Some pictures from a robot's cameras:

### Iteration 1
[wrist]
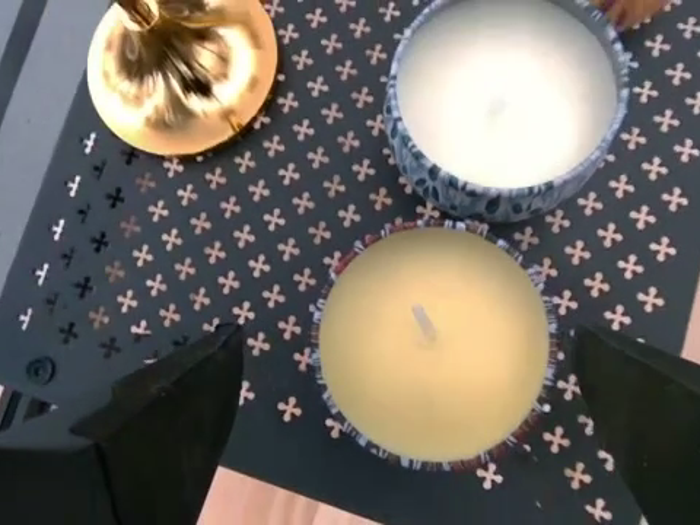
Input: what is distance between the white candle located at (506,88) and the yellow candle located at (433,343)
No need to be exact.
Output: About 3 in

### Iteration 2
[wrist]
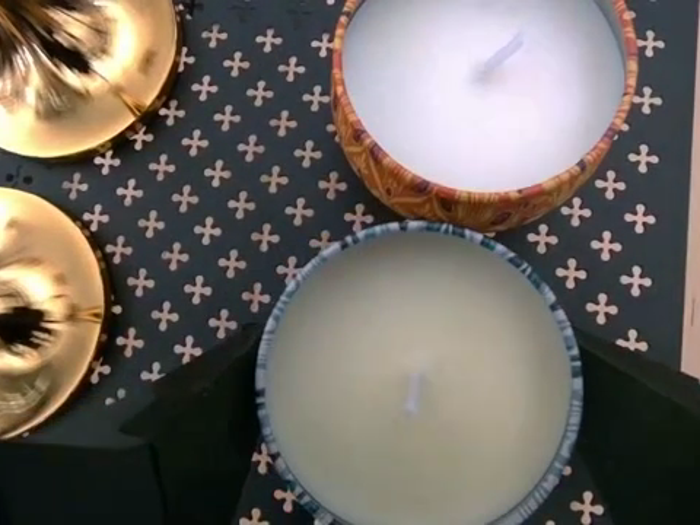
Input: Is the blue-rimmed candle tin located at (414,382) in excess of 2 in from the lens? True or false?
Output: True

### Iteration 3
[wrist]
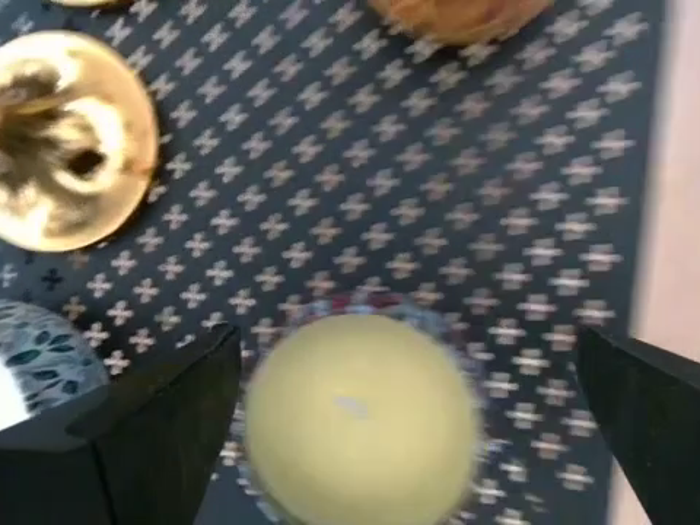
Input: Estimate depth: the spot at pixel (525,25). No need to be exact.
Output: About 5 in
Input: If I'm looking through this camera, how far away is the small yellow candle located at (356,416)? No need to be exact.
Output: About 4 in
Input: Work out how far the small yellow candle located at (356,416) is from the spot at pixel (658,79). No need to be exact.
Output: About 5 in
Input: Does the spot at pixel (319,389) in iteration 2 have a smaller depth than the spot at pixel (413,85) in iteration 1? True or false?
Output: True

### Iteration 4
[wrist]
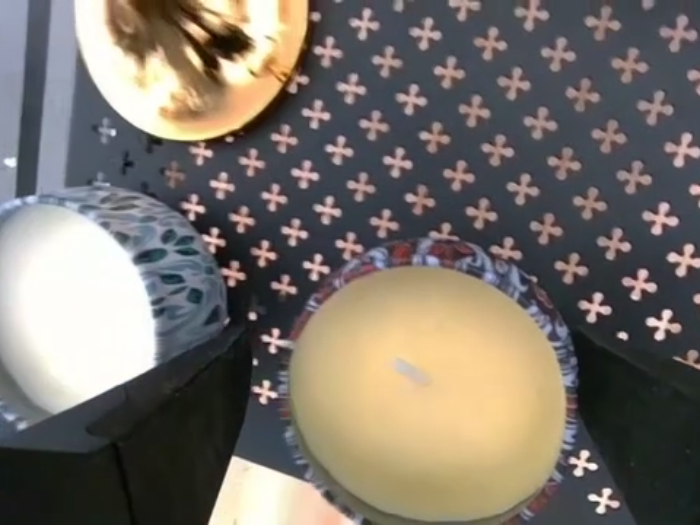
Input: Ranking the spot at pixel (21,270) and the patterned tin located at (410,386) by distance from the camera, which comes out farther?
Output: The spot at pixel (21,270)
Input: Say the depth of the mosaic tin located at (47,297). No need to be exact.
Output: About 5 in

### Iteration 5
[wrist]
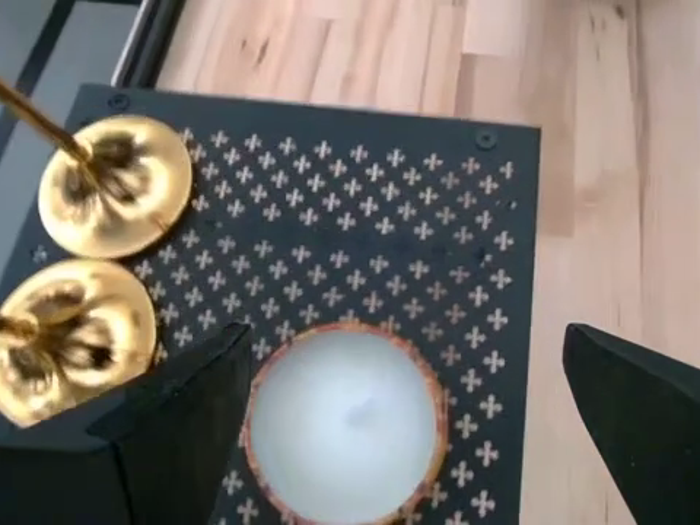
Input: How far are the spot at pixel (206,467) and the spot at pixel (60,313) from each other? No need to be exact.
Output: About 5 in
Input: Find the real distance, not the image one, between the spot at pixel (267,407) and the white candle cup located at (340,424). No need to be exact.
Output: About 1 in
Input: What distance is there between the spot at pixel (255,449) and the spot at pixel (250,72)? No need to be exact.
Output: About 13 in
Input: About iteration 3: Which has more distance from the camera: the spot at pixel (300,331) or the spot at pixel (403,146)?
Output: The spot at pixel (403,146)
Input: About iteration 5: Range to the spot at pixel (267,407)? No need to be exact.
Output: About 6 in
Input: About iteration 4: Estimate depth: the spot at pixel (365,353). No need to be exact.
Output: About 4 in
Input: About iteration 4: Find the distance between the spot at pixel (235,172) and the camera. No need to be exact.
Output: About 5 in
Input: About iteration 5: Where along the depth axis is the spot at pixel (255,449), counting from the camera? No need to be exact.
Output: About 5 in
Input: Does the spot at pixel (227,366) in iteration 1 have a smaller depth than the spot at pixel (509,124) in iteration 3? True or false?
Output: True
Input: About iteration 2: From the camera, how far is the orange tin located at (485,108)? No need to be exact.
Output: About 4 in
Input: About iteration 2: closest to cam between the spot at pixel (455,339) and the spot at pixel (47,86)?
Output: The spot at pixel (455,339)
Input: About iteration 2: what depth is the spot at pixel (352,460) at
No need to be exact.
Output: About 3 in
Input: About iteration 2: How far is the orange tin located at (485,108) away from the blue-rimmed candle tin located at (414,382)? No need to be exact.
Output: About 2 in
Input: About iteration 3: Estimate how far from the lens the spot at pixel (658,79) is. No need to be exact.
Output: About 5 in
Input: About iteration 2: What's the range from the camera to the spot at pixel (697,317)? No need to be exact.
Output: About 9 in
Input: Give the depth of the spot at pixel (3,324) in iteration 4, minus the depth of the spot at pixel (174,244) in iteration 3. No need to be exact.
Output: -1 in
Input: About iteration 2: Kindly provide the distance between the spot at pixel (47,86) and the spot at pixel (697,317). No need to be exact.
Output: About 12 in
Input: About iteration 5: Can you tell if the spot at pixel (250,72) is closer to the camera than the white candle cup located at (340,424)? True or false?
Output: False
